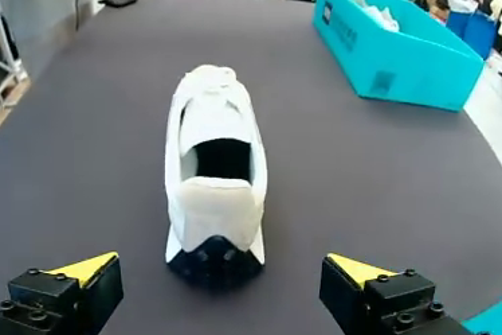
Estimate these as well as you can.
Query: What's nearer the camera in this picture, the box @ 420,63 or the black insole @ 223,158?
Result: Should be the black insole.
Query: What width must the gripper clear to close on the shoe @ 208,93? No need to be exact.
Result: About 8 cm, judging by the image.
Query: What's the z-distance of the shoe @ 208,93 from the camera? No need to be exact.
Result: 29 cm, roughly.
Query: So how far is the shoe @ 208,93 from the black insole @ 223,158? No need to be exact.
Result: Approximately 7 cm.
